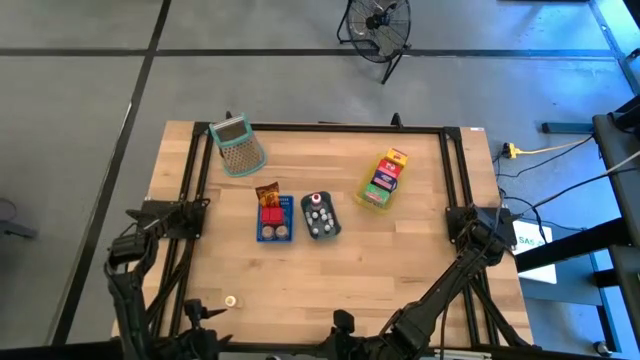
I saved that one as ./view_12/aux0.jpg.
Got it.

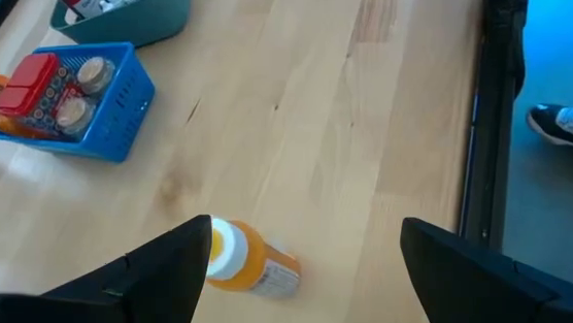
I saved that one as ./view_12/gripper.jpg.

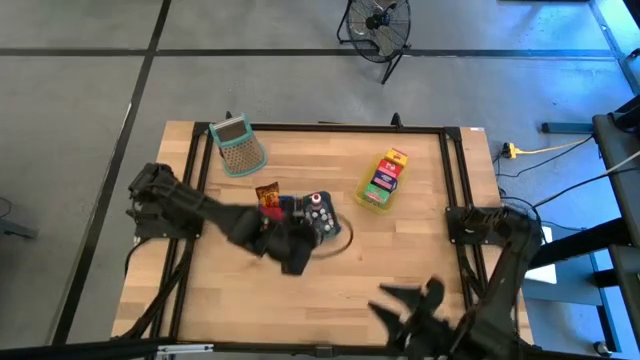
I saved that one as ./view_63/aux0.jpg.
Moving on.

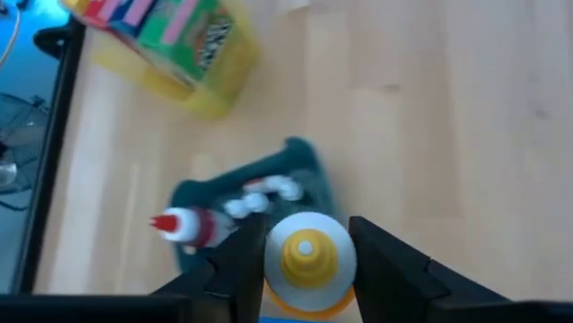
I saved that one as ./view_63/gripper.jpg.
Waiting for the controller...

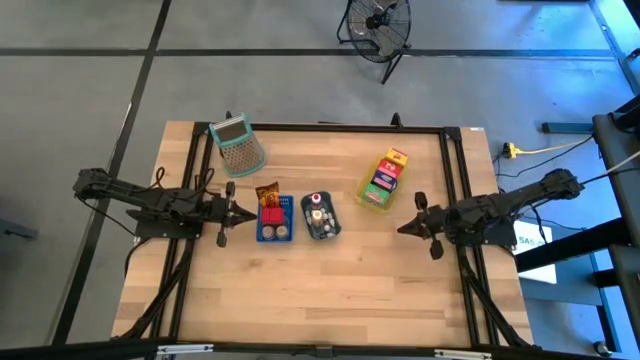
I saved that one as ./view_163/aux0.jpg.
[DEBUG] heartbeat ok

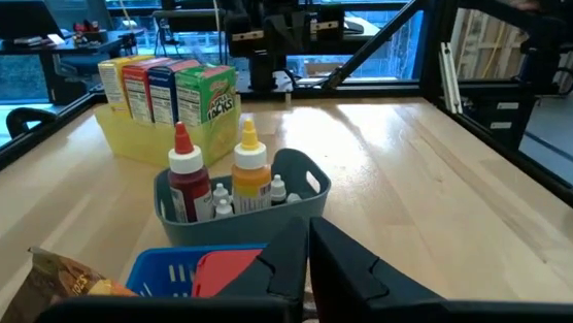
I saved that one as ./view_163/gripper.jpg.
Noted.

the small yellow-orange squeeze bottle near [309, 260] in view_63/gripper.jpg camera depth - 8.5 centimeters
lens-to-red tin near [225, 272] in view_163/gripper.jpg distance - 17.6 centimeters
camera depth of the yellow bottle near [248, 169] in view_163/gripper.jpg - 28.3 centimeters
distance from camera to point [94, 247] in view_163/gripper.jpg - 31.3 centimeters
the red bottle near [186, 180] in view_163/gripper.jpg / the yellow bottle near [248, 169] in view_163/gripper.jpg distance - 5.3 centimeters
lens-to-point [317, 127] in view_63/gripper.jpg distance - 35.3 centimeters
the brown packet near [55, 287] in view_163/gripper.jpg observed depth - 14.3 centimeters
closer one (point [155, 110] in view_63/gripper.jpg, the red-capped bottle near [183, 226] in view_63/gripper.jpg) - the red-capped bottle near [183, 226] in view_63/gripper.jpg
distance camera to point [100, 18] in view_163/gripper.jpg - 271.4 centimeters
